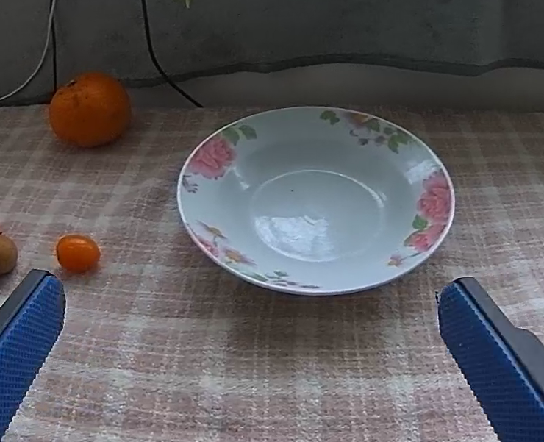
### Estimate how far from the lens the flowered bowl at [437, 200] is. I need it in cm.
28.1 centimetres

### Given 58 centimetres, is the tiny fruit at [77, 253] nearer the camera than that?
yep

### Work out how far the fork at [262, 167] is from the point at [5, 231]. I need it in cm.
I can't find the fork in this picture.

